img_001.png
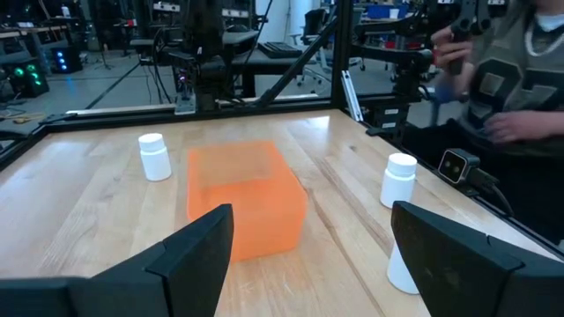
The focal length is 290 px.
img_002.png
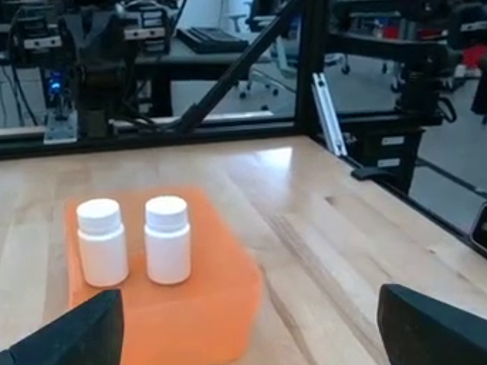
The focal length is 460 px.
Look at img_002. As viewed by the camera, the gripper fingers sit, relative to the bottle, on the right.
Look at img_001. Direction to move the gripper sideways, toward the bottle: right.
